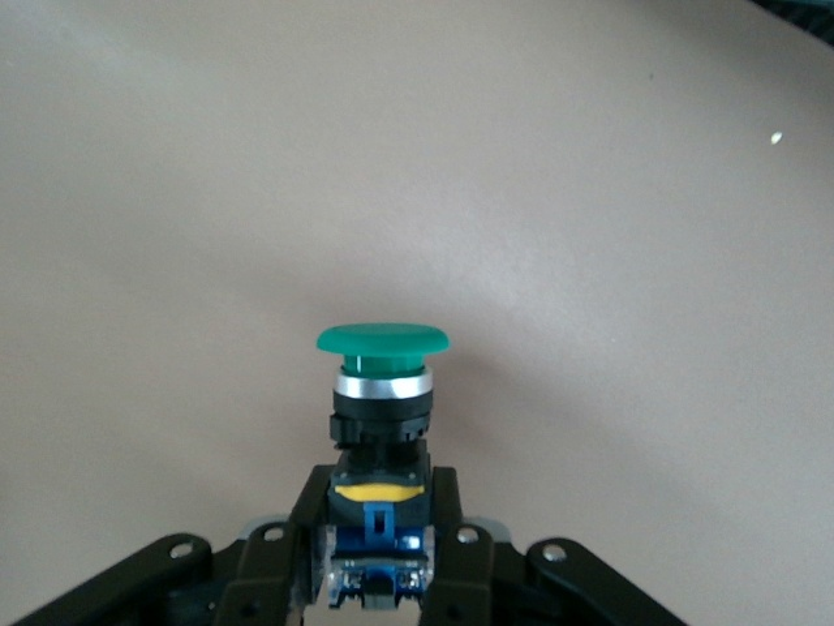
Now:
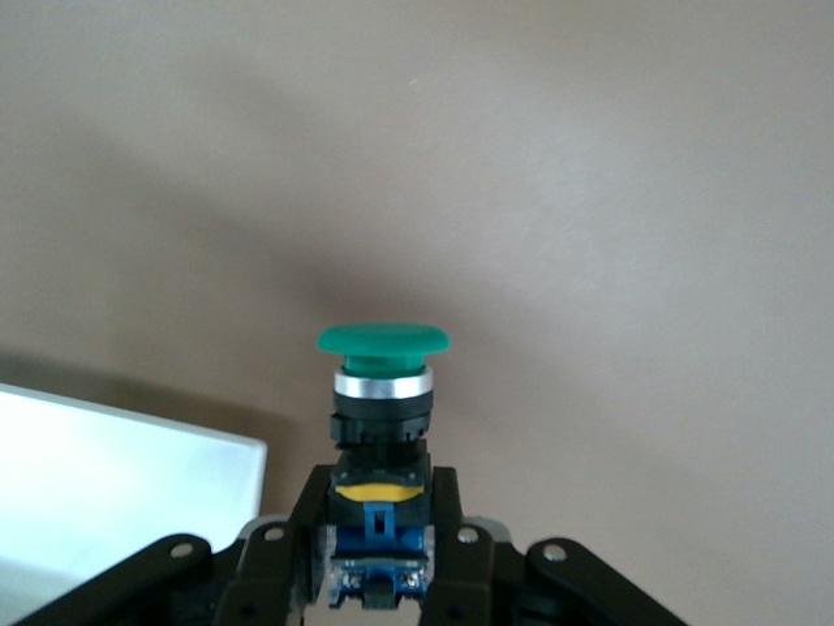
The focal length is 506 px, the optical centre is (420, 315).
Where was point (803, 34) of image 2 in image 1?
[348, 28]
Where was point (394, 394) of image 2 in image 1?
moved
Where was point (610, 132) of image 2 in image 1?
[181, 115]
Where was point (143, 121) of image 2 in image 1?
out of view
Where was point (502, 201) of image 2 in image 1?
[85, 180]
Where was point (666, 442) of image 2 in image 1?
[243, 428]
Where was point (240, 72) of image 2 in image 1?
out of view
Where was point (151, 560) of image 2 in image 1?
on the gripper
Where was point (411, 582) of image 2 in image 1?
moved
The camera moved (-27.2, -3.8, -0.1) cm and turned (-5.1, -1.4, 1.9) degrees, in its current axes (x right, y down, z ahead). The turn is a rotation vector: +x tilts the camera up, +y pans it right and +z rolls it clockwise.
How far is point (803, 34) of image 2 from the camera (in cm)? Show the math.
Match in image 1: (348, 28)
Lens distortion: small
Corrected for the turn = (348, 28) rotated by (5.1, 1.4, -1.9) degrees = (346, -31)
Parallax in x = 346 - 803 = -457 px
Pixels from centre = 346 - 420 = -74 px
Depth = (focal length * move right - pixels from centre * move ahead) / parallax = (506 * (-27.2) - (-74) * (-0.1)) / (-457) = (-13763.2 - 7.4) / (-457) = -13770.6 / (-457) = 30.1 cm
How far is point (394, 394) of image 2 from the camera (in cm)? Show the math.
Match in image 1: it moved, so can't triangulate
Estimated depth ~ 13.5 cm
